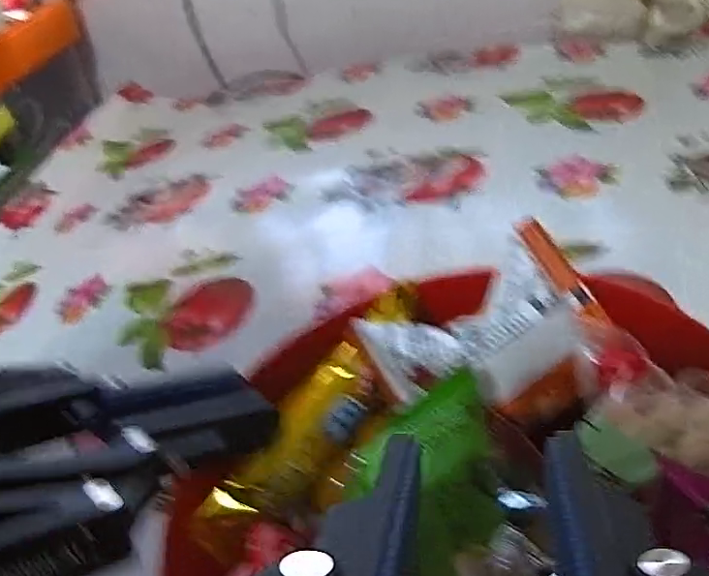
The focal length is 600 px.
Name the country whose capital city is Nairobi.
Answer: Kenya
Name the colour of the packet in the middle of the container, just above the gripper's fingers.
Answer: The packet is green.
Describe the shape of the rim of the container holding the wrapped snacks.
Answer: Round and curved
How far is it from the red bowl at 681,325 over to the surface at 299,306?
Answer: Approximately 22.2cm
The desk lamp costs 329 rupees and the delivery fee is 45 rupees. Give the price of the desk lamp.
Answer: 329 rupees
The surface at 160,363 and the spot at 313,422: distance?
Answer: Approximately 17.6cm
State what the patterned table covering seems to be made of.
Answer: It seems to be made of shiny plastic or vinyl.
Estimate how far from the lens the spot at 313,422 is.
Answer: Approximately 21.7cm
